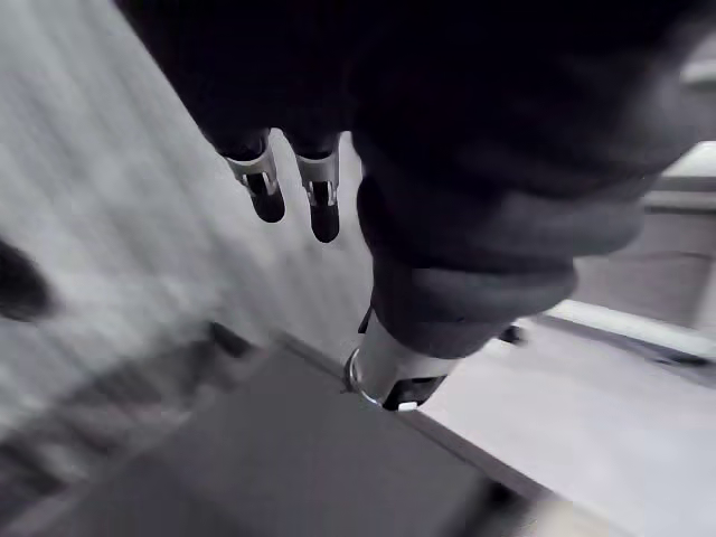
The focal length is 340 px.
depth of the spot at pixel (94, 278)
~487 millimeters
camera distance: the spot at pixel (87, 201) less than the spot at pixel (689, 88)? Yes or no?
no
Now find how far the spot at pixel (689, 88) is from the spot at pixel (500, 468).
~294 millimeters
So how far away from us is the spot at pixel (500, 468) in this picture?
~272 millimeters
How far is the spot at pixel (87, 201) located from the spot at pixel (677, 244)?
~1487 millimeters
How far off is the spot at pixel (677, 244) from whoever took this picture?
~1060 millimeters
